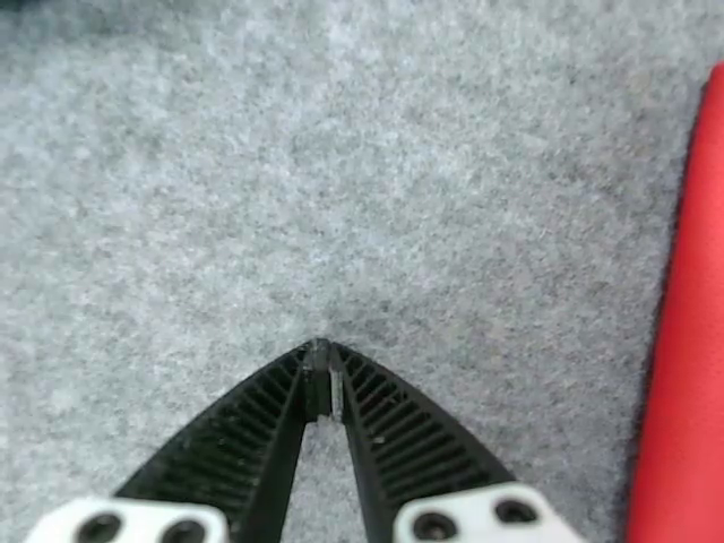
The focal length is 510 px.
1. Estimate how far the point at (446,259) lies from the point at (511,210) in the physical scene. Tell me briefly.
Looks like 1.9 cm.
2. Find the distance between the point at (446,259) and the camera. Answer in a sentence.
The depth is 12.2 cm.
3. I'd like the distance from the camera to the point at (75,476). Tell me briefly.
Estimated at 12.4 cm.
4. Check whether the distance from the camera to the point at (509,354) is below 9.5 cm. (Y/N)
N.
5. So how far is the point at (75,476) from the point at (645,421)? Tell me briefly.
Best guess: 14.0 cm.
6. I want to know how far the point at (511,210) is from the camera. Tell me briefly.
Around 12.1 cm.
7. Depth to the point at (484,329), please. Tell me briefly.
Close to 12.5 cm.
